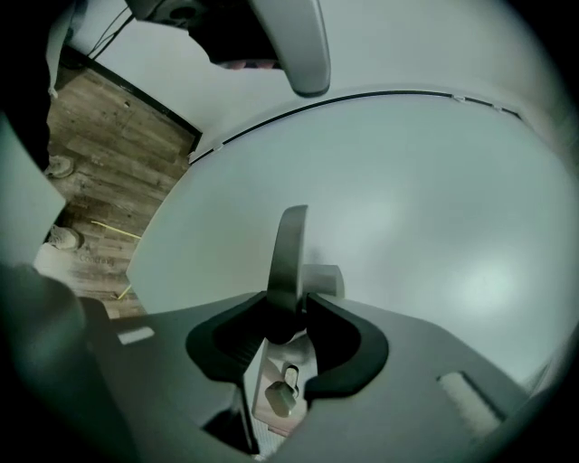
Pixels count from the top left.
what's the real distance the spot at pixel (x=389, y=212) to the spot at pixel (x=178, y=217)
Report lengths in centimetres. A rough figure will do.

100 cm

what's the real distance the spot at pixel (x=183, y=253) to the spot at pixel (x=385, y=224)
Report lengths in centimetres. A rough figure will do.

85 cm

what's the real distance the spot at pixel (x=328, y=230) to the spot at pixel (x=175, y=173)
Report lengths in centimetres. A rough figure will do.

108 cm

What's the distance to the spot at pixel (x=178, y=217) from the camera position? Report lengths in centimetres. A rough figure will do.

68 cm

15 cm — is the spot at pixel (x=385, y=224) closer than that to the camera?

no

